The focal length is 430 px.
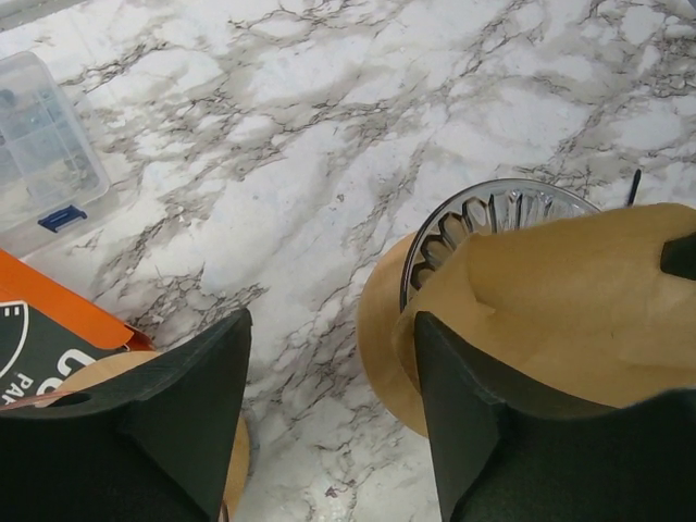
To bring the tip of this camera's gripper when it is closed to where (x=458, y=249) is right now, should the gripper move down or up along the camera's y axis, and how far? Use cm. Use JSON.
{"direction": "up", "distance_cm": 2.5}

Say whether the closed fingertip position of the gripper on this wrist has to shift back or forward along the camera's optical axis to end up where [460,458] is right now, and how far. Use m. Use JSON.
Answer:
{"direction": "back", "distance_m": 0.059}

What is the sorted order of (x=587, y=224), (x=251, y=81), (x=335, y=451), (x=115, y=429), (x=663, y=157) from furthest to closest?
(x=663, y=157) → (x=251, y=81) → (x=335, y=451) → (x=587, y=224) → (x=115, y=429)

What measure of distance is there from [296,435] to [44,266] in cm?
24.9

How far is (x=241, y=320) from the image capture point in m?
0.14

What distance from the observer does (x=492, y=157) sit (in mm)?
407

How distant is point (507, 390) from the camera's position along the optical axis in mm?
79

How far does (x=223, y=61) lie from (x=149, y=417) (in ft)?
1.32

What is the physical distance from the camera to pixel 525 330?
157 mm

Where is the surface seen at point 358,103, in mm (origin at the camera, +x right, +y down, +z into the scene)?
(6, -155, 405)

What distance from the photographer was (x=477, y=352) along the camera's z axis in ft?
0.34

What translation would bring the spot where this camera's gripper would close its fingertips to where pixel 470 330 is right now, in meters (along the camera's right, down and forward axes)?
(0.050, 0.004, 0.006)

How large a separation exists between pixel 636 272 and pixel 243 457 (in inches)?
8.33

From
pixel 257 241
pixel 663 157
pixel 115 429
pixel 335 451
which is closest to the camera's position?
pixel 115 429

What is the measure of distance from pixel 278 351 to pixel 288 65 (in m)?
0.27

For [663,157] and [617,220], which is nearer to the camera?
[617,220]

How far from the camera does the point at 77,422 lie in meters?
0.06

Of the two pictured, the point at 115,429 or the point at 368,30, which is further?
the point at 368,30

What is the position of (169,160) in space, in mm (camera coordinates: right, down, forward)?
(-162, -94, 376)

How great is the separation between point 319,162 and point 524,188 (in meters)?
0.24

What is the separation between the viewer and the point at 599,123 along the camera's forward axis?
426 mm

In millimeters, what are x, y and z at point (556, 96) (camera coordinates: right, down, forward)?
(207, -172, 428)

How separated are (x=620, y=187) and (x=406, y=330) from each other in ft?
1.22

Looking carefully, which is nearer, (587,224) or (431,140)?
(587,224)

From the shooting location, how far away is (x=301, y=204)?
379 millimetres

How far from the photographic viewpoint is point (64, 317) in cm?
28.8

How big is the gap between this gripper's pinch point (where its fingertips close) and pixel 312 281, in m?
0.22
